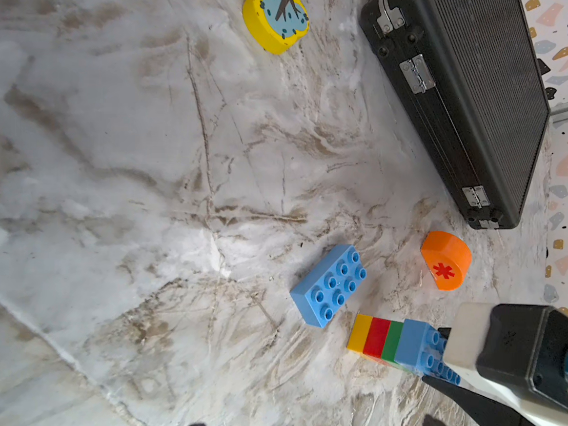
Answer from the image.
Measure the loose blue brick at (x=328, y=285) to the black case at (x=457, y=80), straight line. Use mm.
218 mm
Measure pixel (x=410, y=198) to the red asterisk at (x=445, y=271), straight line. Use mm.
89 mm
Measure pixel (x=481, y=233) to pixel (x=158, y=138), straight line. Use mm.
452 mm
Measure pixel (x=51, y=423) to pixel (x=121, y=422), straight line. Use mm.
31 mm
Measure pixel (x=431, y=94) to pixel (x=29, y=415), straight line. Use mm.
369 mm
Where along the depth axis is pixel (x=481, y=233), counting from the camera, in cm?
46.1 cm
